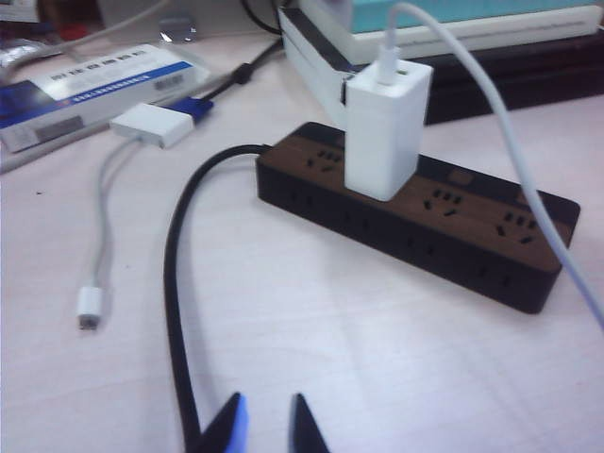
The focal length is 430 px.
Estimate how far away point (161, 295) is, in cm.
25.0
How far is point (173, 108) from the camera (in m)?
0.398
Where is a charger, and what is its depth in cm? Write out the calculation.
Pixel: (387, 127)
Endpoints: (369, 196), (394, 49)
Size in the image = sqrt((394 - 369)^2 + (196 - 49)^2) = 149 px
Physical size ≈ 8.4 cm
Distance from the camera = focal length * physical size / size in the image = 430 * 8.4 / 149 = 24.2 cm
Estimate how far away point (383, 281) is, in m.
0.254
